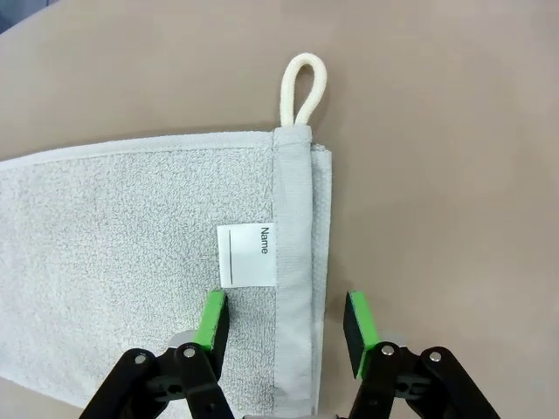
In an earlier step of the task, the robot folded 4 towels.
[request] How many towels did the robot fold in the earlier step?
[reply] The robot folded 4 towels in the earlier step.
[request] Along the viewing direction, how far away is pixel (252, 403)?
[reply] 16.9 centimeters.
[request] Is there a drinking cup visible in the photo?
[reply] No, there is not.
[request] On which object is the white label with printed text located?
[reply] The white label is on the pale grey towel.
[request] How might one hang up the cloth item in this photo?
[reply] Hang it by its cord loop.
